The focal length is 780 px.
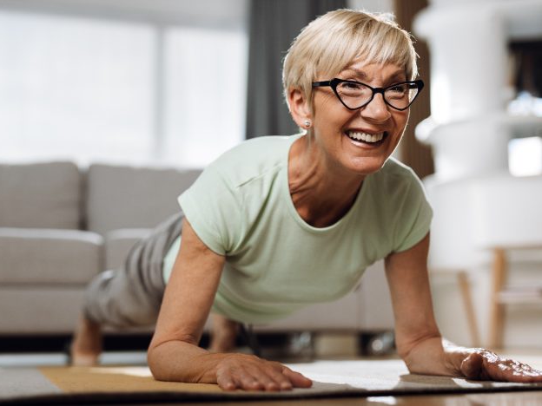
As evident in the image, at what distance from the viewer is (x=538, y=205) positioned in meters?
3.65

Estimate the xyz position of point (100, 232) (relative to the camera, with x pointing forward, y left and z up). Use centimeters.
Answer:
(385, 84, -15)

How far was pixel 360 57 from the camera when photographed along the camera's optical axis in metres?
1.36

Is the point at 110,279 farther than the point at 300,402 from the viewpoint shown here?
Yes

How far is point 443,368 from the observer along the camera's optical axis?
1532 mm

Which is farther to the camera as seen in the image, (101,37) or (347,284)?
(101,37)

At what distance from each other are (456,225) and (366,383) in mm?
2651

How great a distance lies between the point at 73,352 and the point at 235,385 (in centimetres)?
155

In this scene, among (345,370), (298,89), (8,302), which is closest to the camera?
(298,89)

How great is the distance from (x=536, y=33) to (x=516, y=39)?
118 millimetres

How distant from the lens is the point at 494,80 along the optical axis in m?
4.08

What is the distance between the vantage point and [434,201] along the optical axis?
4.13 m

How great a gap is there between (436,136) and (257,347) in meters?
2.36

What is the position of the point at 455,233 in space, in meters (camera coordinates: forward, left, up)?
(3.95, -0.93, -0.16)

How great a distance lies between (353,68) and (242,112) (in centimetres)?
371

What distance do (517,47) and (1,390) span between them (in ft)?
12.9

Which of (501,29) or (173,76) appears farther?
(173,76)

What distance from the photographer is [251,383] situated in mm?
1181

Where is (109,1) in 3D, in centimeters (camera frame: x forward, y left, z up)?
(504, 104, 130)

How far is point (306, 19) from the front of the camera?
504cm

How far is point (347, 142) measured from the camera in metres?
1.39

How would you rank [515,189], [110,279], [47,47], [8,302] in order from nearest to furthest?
[110,279]
[8,302]
[515,189]
[47,47]

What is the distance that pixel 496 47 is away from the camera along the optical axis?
13.4 feet
